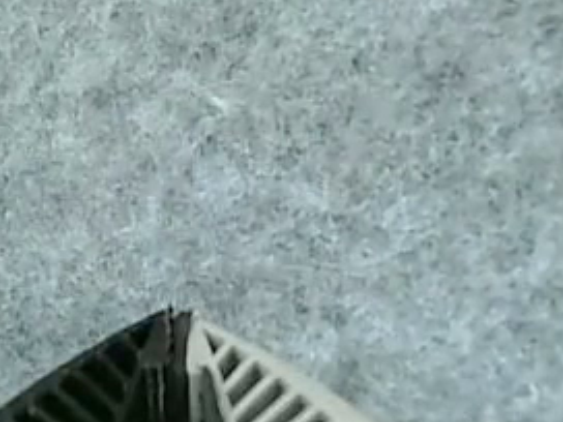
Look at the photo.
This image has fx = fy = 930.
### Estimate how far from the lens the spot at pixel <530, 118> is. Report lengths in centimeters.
12.3

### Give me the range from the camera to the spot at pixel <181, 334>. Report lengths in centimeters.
12.7

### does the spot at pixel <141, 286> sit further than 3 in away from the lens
yes

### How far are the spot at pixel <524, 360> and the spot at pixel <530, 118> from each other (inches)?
1.2

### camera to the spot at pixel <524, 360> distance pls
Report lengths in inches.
4.8

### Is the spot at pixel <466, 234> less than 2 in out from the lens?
no

